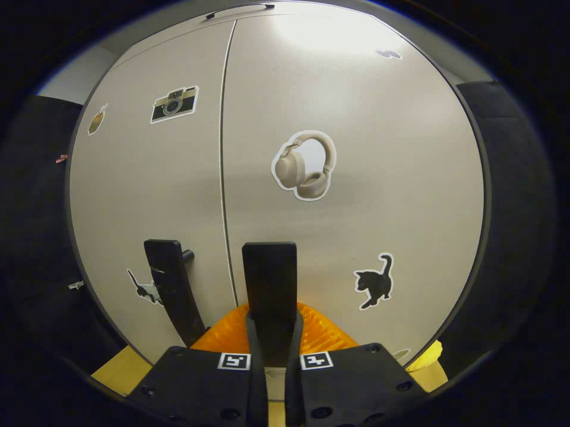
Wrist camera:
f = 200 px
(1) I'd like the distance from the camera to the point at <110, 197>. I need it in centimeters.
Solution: 13.1 centimeters
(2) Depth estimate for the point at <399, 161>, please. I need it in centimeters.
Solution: 12.3 centimeters
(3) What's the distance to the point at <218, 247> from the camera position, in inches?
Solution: 5.2 inches
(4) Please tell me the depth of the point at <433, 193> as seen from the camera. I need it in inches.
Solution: 4.9 inches
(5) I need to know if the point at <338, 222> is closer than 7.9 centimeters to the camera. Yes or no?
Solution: no
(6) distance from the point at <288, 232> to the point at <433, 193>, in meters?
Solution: 0.131 meters
